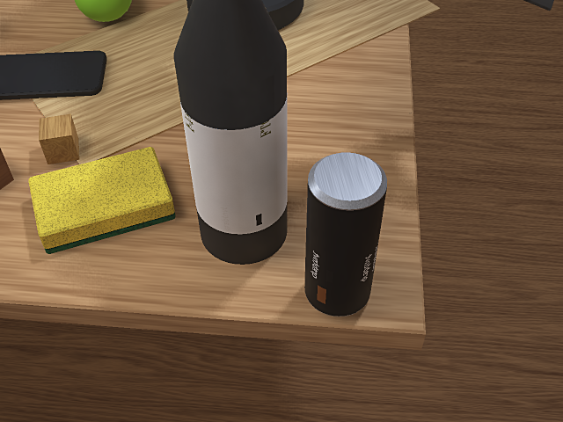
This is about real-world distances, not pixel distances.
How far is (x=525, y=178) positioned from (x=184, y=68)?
165.7cm

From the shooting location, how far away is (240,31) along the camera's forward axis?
42.2cm

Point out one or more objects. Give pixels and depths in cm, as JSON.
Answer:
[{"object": "block", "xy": [58, 139], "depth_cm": 63.3}, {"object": "can", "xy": [342, 231], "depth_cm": 45.7}]

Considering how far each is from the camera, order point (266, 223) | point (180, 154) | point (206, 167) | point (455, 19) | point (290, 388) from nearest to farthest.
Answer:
point (206, 167) → point (266, 223) → point (180, 154) → point (290, 388) → point (455, 19)

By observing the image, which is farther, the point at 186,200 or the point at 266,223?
the point at 186,200

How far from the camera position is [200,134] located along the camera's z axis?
1.558 feet

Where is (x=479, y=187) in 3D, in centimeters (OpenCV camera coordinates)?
(55.1, -6.5, 190.0)

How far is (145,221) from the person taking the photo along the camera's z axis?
0.59 m

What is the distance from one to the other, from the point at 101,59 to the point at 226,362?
3.107 feet

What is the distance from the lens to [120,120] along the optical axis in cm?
69.4

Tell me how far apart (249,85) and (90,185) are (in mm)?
227

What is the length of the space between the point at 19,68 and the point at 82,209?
0.816 feet

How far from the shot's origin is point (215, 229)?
549 millimetres

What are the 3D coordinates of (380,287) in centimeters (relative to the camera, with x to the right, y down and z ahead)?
(8.1, 6.2, 55.8)

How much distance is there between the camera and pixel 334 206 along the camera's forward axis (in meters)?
0.44

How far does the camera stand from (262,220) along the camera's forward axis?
0.54m

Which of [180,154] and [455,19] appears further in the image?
[455,19]

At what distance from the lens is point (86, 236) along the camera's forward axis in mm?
583
